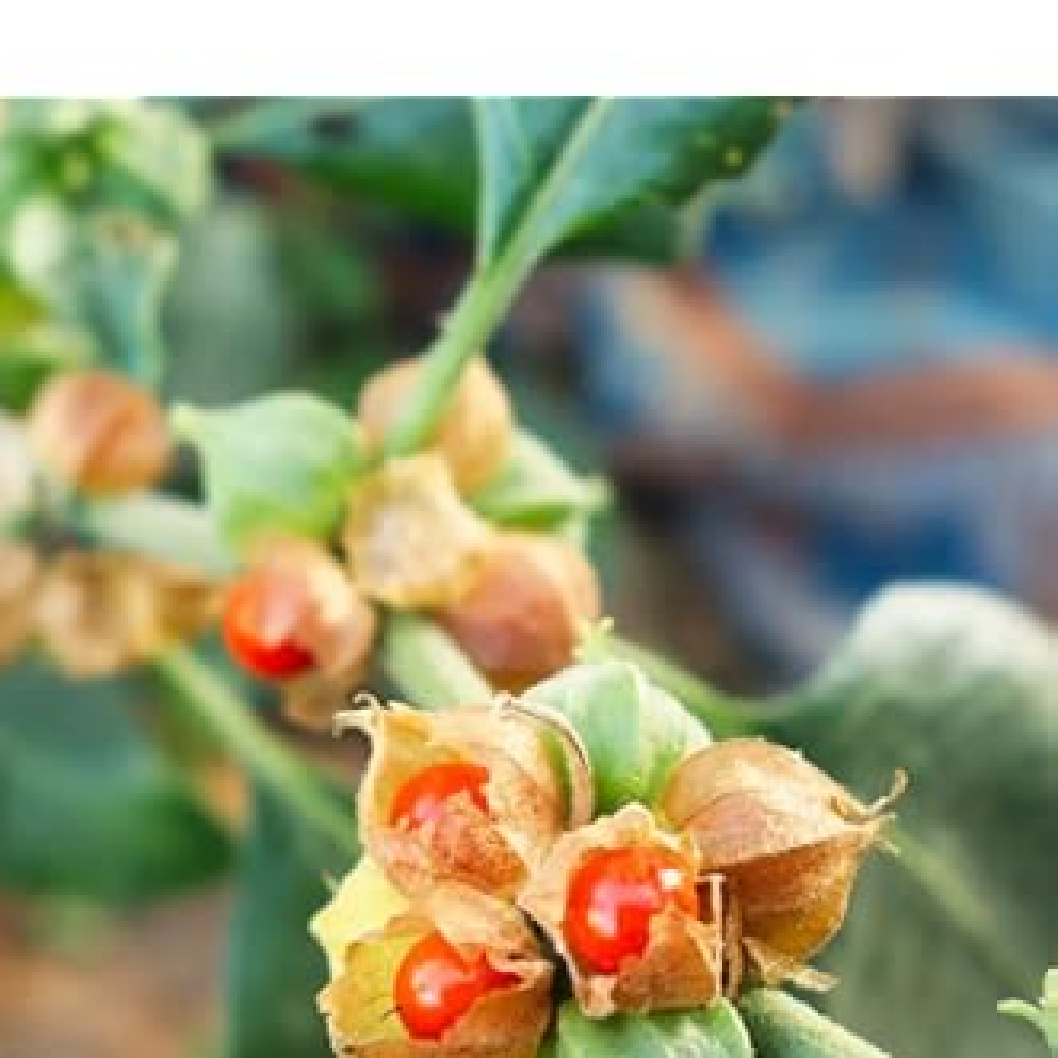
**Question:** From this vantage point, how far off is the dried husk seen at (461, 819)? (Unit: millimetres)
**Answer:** About 208mm.

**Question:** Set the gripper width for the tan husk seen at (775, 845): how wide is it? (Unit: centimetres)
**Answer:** About 1.1cm.

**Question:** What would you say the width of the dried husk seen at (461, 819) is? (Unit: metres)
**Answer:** About 0.011m.

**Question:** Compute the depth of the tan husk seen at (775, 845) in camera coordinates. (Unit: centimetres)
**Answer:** About 20.9cm.

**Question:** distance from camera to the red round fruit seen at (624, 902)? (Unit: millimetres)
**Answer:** About 204mm.

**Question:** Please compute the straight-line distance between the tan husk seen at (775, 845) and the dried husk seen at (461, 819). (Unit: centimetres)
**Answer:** About 1.5cm.

